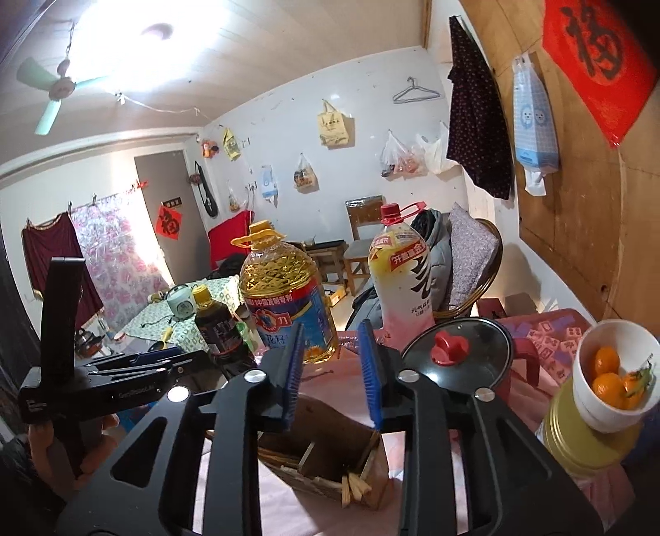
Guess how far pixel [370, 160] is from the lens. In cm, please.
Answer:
Looks like 219.5 centimetres.
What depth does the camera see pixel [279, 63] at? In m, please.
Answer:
That's 1.621 metres.
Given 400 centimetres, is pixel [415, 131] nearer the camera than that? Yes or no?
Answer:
yes
